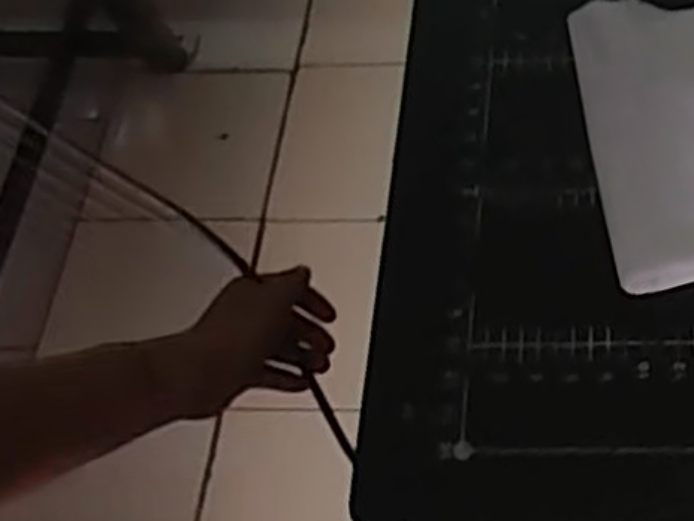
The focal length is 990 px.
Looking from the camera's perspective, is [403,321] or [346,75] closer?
[403,321]

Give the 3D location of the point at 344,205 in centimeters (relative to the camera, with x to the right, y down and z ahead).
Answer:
(0.0, -9.5, 175.1)

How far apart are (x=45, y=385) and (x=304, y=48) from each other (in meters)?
1.439

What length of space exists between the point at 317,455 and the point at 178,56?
866 mm

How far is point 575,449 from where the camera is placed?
1.784 ft

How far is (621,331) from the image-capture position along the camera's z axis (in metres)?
0.556

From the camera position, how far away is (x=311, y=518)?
1654 mm

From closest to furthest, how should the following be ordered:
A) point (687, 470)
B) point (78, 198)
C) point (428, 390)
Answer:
1. point (687, 470)
2. point (428, 390)
3. point (78, 198)

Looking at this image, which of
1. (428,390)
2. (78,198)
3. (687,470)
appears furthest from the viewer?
(78,198)

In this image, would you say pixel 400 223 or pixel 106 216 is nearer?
pixel 400 223

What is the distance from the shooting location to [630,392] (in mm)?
545

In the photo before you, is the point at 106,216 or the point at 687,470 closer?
the point at 687,470

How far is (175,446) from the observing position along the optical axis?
5.506 feet

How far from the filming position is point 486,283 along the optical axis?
59.8cm

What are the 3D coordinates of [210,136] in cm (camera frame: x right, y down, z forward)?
(-24.8, -23.7, 197.9)

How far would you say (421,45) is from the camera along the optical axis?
0.697 m

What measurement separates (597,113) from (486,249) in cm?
11.0

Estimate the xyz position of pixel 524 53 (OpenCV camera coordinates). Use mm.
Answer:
(118, -141, 661)

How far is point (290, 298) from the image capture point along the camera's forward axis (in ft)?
2.375

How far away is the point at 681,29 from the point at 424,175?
0.193 metres

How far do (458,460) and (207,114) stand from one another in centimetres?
155.1

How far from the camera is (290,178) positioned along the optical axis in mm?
1825

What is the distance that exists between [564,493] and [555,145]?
0.692ft
